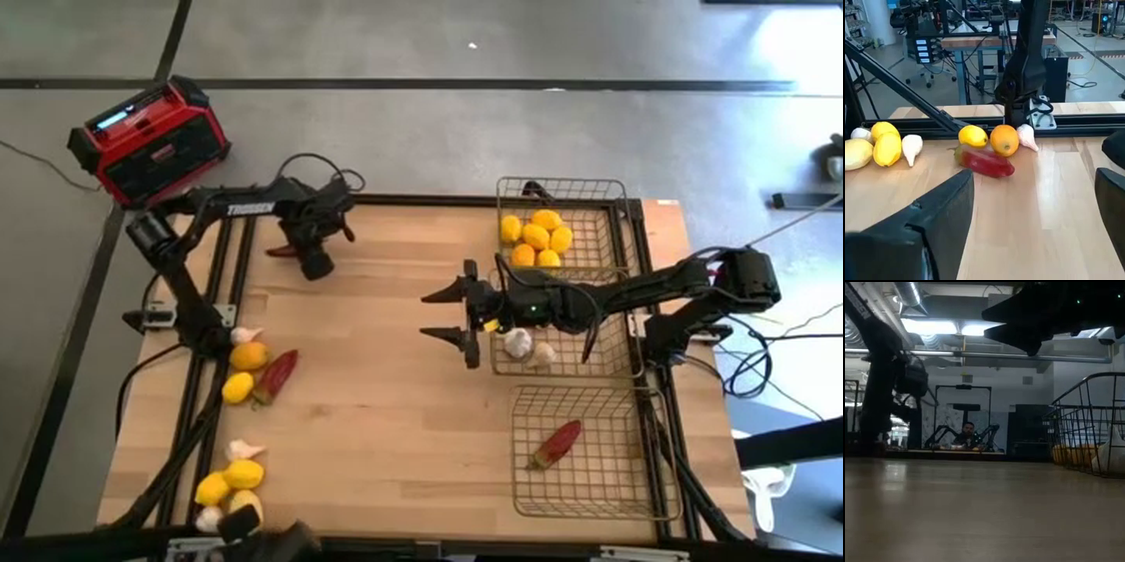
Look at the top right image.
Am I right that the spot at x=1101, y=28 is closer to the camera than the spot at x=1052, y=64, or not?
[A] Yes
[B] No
[B] No
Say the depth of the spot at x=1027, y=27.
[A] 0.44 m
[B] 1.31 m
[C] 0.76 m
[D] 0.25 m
[A] 0.44 m
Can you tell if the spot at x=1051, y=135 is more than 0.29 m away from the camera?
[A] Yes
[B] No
[A] Yes
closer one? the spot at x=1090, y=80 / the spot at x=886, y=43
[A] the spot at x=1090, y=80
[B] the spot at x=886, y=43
[A] the spot at x=1090, y=80
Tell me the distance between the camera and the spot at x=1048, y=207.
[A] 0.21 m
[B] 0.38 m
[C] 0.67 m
[B] 0.38 m
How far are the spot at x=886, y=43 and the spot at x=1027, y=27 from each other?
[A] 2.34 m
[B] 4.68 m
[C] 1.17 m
[B] 4.68 m
